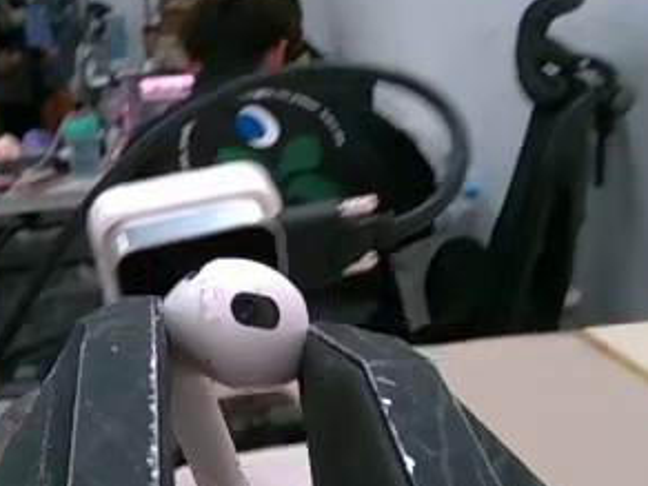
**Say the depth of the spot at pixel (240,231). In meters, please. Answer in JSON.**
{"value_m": 0.214}

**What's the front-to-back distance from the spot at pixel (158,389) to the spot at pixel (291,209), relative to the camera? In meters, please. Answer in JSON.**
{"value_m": 0.156}

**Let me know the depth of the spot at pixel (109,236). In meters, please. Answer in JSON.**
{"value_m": 0.209}

